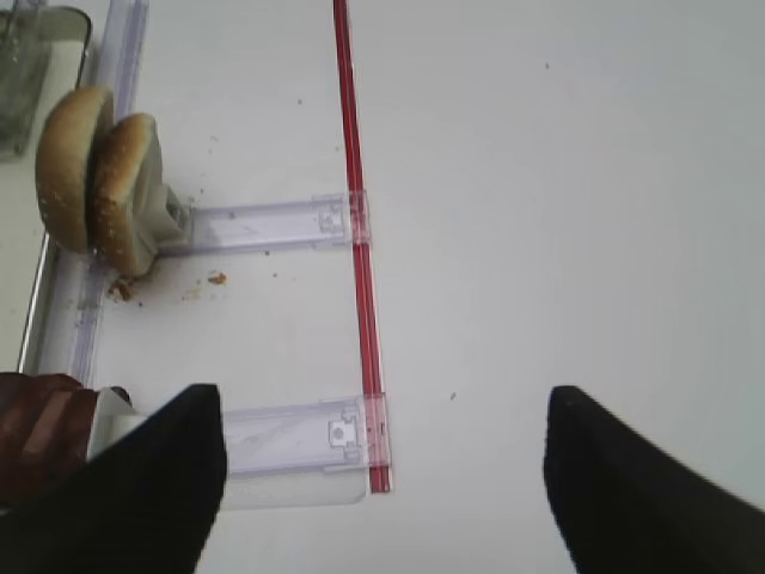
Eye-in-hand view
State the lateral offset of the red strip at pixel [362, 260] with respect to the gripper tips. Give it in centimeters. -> For the red strip at pixel [362, 260]: 1.3 centimeters left.
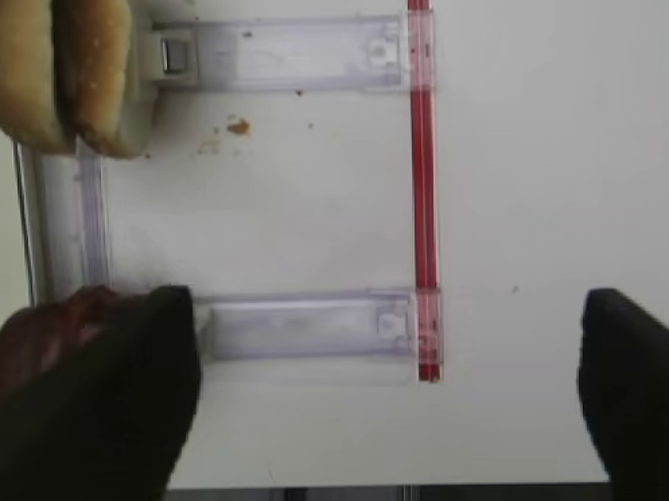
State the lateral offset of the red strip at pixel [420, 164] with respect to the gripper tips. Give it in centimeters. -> For the red strip at pixel [420, 164]: 1.6 centimeters right.
